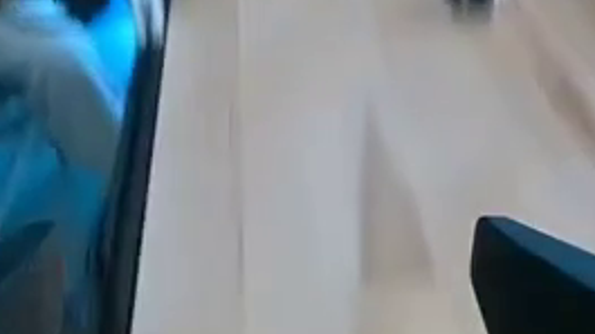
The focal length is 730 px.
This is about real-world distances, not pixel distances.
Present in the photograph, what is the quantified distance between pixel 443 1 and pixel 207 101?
6.51 inches

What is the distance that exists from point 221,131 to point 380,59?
105 millimetres

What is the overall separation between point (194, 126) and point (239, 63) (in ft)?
0.210

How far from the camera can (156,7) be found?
0.516 metres

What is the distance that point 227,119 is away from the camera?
42.2cm

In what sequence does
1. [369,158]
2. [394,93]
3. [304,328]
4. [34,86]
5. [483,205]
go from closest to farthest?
[304,328] → [483,205] → [369,158] → [394,93] → [34,86]

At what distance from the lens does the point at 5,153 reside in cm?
184.6

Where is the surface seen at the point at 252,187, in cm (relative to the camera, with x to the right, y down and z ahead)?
(-2.4, 1.0, 37.6)

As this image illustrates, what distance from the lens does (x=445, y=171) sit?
14.17 inches

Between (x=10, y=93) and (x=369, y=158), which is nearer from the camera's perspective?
(x=369, y=158)

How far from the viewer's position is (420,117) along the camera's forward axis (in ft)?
1.289

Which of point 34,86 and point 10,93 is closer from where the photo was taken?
point 34,86

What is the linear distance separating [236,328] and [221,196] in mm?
84

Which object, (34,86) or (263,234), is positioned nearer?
(263,234)

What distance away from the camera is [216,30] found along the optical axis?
1.647 ft

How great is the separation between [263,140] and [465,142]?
0.348 feet

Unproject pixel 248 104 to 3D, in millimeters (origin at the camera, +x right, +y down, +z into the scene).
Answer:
(-30, -37, 430)

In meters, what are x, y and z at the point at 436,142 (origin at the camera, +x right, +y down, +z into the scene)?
(0.069, -0.013, 0.376)

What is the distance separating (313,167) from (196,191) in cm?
6.2

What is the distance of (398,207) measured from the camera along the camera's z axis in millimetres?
348

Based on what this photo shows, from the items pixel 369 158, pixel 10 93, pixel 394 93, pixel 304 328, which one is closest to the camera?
pixel 304 328

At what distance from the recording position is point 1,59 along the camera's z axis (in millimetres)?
1196

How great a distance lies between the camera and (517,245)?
3.85 inches
